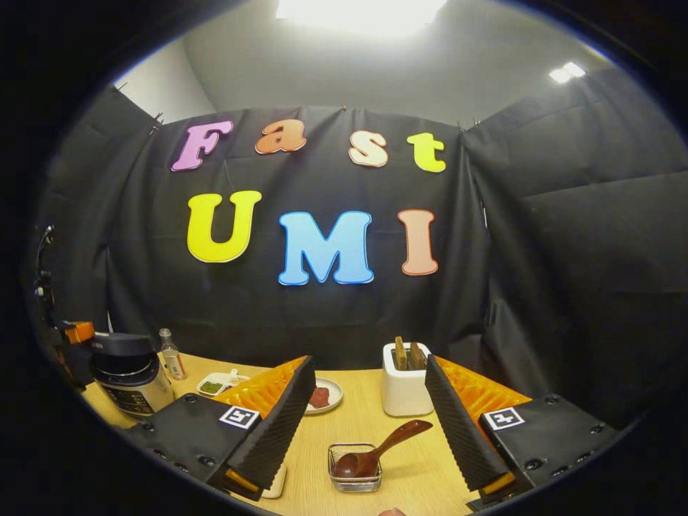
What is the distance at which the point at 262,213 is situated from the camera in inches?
33.93

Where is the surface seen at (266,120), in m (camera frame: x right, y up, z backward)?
(-0.428, 0.804, -0.930)

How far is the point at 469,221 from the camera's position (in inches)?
36.77

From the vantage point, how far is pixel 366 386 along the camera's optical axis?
0.585 metres

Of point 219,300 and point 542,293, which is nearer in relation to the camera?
point 542,293

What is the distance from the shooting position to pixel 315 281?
85.9 cm

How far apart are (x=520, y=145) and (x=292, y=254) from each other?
1084 mm

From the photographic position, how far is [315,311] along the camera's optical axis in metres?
0.847

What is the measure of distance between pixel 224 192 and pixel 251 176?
140 mm

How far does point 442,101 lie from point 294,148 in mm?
1582

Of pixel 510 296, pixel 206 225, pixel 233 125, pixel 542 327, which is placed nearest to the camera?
pixel 542 327

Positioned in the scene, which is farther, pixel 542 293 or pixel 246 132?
pixel 246 132

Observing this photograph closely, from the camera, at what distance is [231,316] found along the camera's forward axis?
79.9 cm

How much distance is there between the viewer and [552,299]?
1.681ft

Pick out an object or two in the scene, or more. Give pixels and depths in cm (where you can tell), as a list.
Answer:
- pale wooden table [414, 472]
- little bottle [171, 355]
- wooden spoon [381, 445]
- small clear box [355, 469]
- cooker [127, 376]
- white toaster [406, 393]: 39.0 cm

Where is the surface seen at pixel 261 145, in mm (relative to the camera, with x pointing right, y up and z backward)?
(-406, 595, -901)

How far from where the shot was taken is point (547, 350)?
480mm

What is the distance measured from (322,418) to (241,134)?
131.3 centimetres
